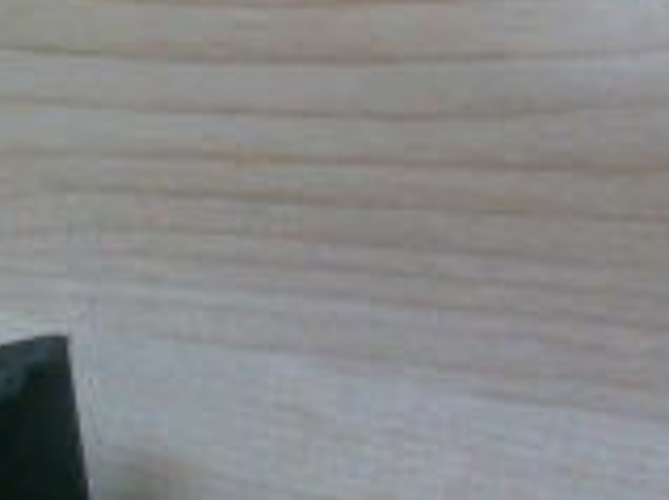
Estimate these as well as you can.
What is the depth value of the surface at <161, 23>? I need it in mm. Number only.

166

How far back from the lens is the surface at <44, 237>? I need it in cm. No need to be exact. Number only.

15

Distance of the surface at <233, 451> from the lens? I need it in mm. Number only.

130

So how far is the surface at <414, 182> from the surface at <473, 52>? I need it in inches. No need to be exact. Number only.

1

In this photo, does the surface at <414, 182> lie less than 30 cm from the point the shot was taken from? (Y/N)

Y

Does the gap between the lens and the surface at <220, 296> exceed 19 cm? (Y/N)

N

